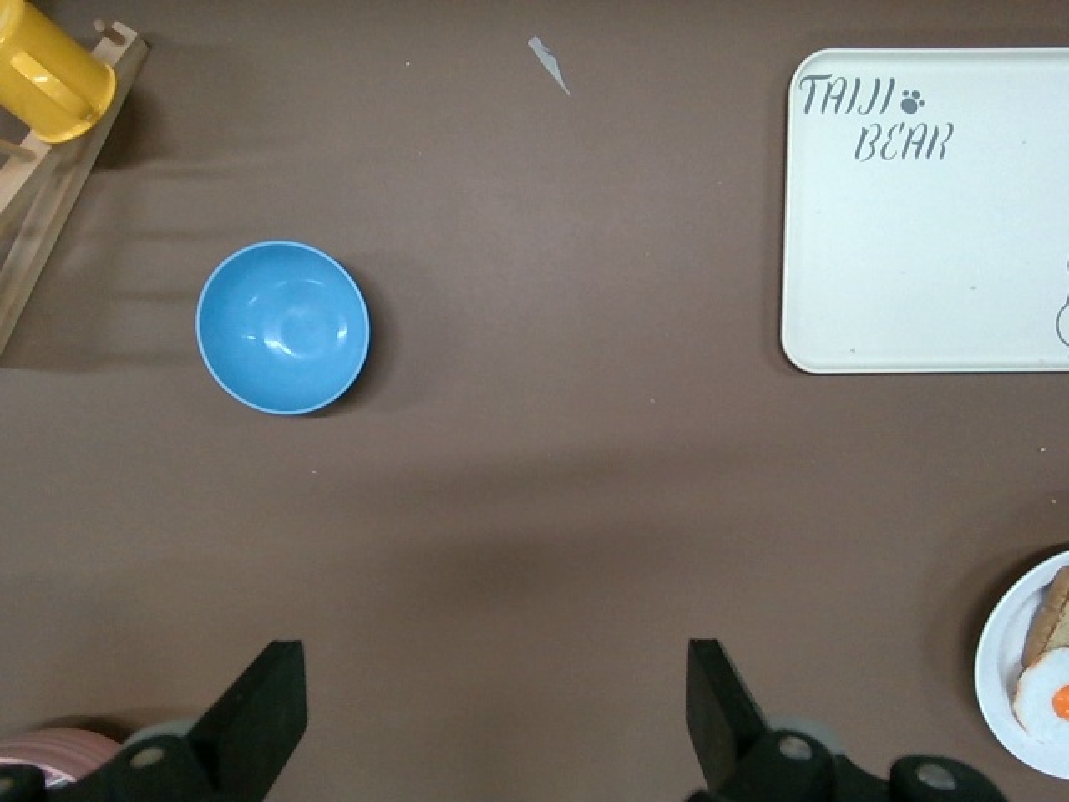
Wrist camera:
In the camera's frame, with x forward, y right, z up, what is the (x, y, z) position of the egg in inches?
(22.5, 17.6, -10.2)
